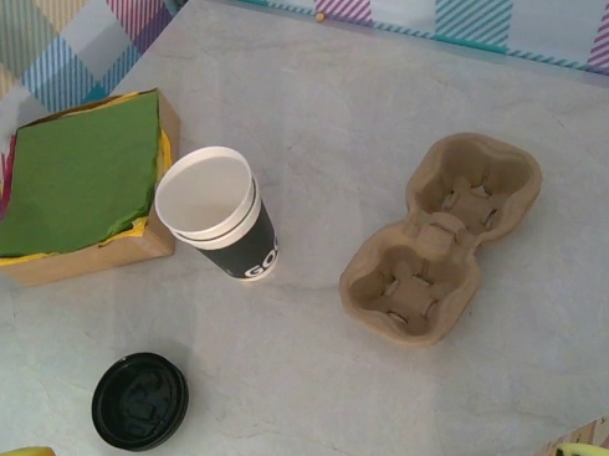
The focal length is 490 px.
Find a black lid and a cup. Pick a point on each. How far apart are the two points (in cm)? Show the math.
Black lid: at (139, 406), depth ≈ 46.7 cm
Cup: at (208, 201), depth ≈ 44.4 cm
Difference in the image plane ≈ 20.5 cm
Depth difference = 46.7 - 44.4 = 2.3 cm
Total distance = √(difference in the image plane² + depth difference²) = √(20.5² + 2.3²) = 20.6 cm
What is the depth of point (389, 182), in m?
0.516
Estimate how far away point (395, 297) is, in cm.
45.5
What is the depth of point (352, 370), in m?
0.445
